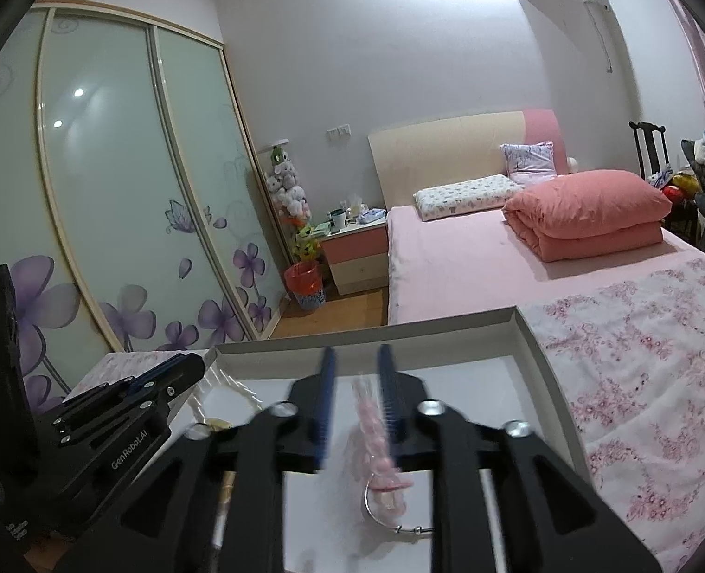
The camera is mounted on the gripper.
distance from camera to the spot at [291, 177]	73.8 inches
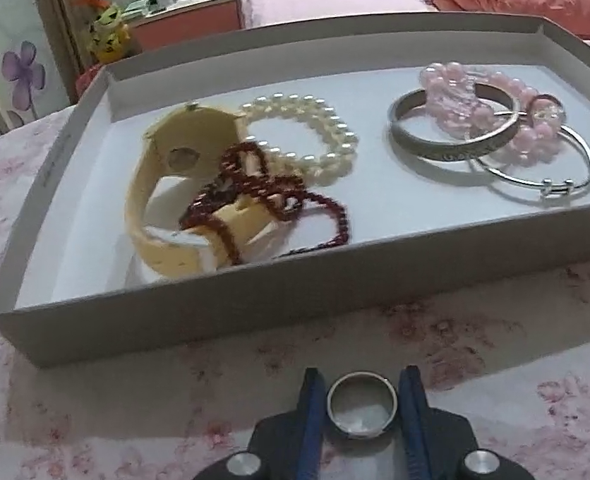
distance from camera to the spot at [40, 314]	4.8 inches
